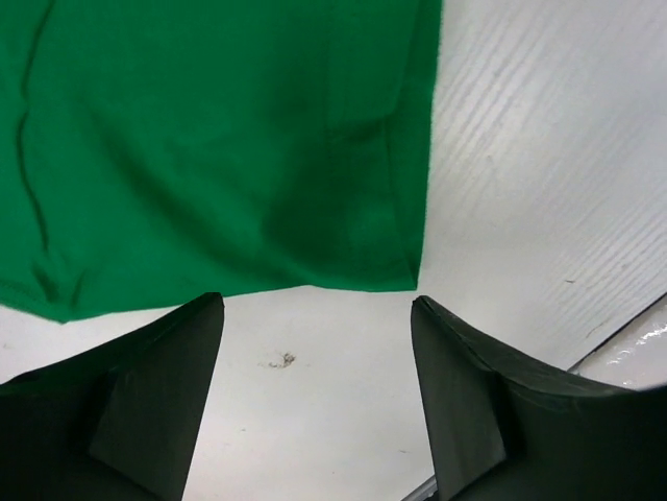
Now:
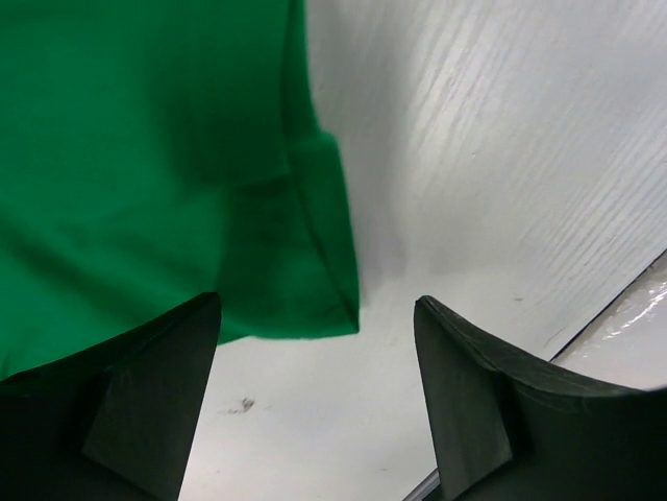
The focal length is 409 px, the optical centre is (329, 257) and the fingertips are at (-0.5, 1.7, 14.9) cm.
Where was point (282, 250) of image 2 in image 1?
[361, 197]
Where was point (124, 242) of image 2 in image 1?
[217, 171]
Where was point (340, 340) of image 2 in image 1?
[396, 297]
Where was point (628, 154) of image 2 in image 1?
out of view
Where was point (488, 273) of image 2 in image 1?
[544, 251]
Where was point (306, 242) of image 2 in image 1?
[386, 192]
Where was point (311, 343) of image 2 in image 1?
[367, 297]
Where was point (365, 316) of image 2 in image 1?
[424, 276]
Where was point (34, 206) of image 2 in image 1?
[148, 125]
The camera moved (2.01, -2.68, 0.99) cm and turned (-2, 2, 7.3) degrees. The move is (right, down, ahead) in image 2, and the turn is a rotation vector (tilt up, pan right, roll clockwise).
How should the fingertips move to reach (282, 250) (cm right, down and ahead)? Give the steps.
Same point in image 1: (361, 197)
Lens distortion: small
Corrected for the turn = (361, 197) rotated by (2, -2, -7.3) degrees = (338, 180)
Shift in y = 180 - 250 = -70 px
Pixels from centre = 180 - 257 = -77 px
Depth = (focal length * move down - pixels from centre * move ahead) / shift = (409 * (-2.68) - (-77) * 0.99) / (-70) = (-1096.12 - (-76.23)) / (-70) = -1019.89 / (-70) = 14.6 cm
Right of the camera = (x - centre x) * depth / focal length = (282 - 329) * 14.6 / 409 = -1.7 cm
Down from the camera = (y - centre y) * depth / focal length = (250 - 257) * 14.6 / 409 = -0.2 cm
From the fingertips = (right, down, depth) - fingertips = (-1.7, -0.2, 14.6) - (-0.5, 1.7, 14.9) = (-1.2, -1.9, -0.3) cm
Would closing now pinch that exact spot? maybe
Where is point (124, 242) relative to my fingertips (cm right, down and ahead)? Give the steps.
Same point in image 1: (217, 171)
Lens distortion: small
Corrected for the turn = (217, 171) rotated by (2, -2, -7.3) degrees = (189, 171)
Shift in y = 171 - 242 = -71 px
Pixels from centre = 171 - 257 = -86 px
Depth = (focal length * move down - pixels from centre * move ahead) / shift = (409 * (-2.68) - (-86) * 0.99) / (-71) = (-1096.12 - (-85.14)) / (-71) = -1010.98 / (-71) = 14.2 cm
Right of the camera = (x - centre x) * depth / focal length = (124 - 329) * 14.2 / 409 = -7.1 cm
Down from the camera = (y - centre y) * depth / focal length = (242 - 257) * 14.2 / 409 = -0.5 cm
From the fingertips = (right, down, depth) - fingertips = (-7.1, -0.5, 14.2) - (-0.5, 1.7, 14.9) = (-6.6, -2.2, -0.7) cm
Would closing now pinch that exact spot? no
